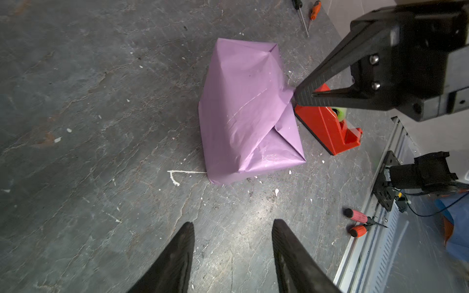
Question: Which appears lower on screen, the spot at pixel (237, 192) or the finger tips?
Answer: The finger tips.

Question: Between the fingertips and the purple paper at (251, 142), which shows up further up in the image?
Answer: The purple paper at (251, 142).

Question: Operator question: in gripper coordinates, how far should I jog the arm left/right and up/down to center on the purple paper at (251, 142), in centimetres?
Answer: 1.7 cm to the right, 2.1 cm up.

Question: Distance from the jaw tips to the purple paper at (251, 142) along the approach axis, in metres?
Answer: 0.065 m.

